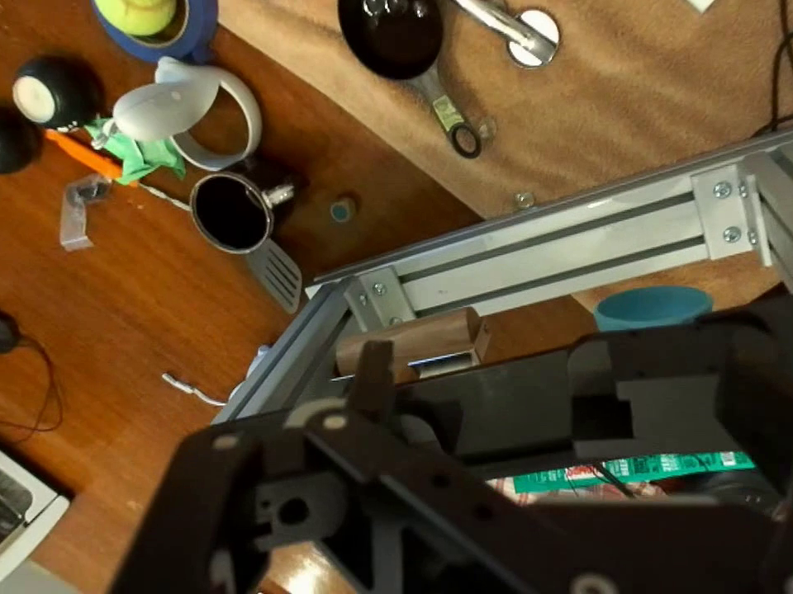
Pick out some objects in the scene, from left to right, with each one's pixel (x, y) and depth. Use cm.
- green cloth: [139, 159]; 58.0 cm
- blue tape roll: [192, 45]; 53.2 cm
- black mug: [232, 208]; 56.8 cm
- black ladle: [395, 40]; 50.8 cm
- teal bowl: [646, 307]; 37.8 cm

